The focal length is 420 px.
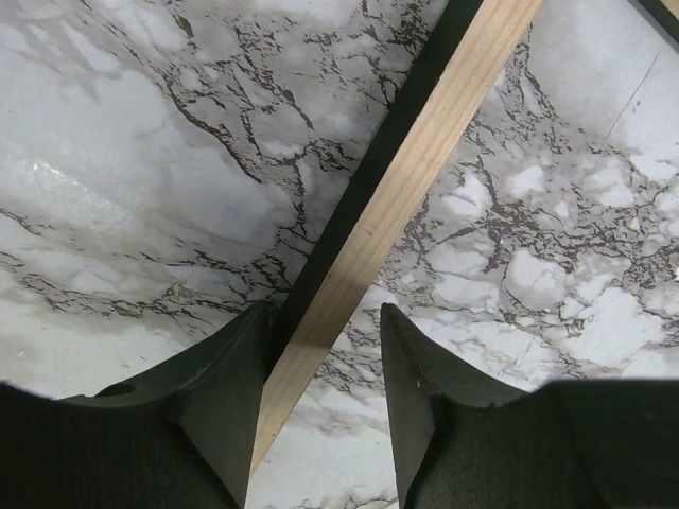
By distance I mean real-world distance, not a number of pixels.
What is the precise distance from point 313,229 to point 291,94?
4.4 centimetres

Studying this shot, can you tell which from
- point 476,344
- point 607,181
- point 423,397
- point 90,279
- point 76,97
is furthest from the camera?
point 476,344

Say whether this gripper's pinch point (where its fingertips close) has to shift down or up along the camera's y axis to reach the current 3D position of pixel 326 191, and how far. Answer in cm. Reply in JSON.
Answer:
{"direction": "up", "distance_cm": 4.1}

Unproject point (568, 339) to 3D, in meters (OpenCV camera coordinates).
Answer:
(0.111, 0.040, 0.204)

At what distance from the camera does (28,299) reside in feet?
0.424

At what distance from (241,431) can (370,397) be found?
0.091 metres

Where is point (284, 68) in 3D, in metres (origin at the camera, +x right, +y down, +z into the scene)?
(-0.017, -0.054, 0.118)

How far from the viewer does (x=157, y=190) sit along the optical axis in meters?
0.124

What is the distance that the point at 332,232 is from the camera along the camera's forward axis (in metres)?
0.141

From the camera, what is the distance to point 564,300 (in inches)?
7.49

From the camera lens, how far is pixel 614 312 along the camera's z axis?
7.98 inches

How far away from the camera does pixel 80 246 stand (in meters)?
0.126

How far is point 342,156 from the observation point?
13.4cm

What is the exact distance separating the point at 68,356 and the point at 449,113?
0.149 meters

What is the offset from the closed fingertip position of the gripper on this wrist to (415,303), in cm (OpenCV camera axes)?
(3.6, -0.1, 2.0)

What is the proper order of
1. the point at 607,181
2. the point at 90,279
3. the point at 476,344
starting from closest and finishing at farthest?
the point at 90,279, the point at 607,181, the point at 476,344

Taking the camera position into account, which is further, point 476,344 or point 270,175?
point 476,344

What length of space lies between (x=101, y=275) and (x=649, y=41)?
0.657 ft

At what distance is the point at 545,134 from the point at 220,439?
143mm

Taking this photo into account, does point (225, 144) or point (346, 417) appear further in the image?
point (346, 417)

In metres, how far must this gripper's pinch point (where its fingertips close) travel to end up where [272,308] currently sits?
0.020

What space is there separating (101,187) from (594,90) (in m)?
0.166

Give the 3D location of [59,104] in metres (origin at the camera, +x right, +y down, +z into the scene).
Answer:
(-0.075, -0.041, 0.108)

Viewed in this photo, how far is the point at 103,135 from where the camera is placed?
0.114m

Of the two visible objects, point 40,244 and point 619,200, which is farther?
point 619,200

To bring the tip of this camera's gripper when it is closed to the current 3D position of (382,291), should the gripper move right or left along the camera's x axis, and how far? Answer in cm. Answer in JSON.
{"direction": "right", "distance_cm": 2.2}

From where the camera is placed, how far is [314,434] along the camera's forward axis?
7.44 inches
